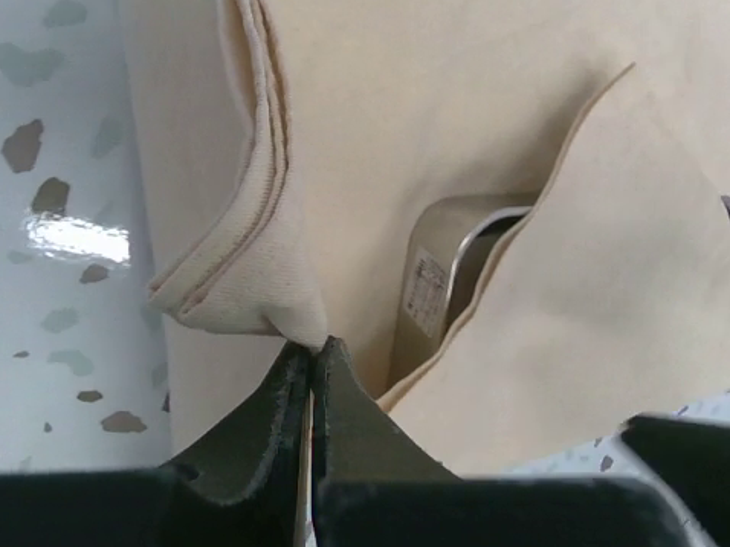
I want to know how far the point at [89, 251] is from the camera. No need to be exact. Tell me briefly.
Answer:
Around 9 inches.
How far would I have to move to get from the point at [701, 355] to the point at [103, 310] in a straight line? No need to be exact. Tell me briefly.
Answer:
Just about 15 inches.
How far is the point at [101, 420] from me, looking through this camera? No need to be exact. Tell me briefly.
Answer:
Its depth is about 11 inches.
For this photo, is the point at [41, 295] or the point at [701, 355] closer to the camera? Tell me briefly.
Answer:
It's the point at [41, 295].
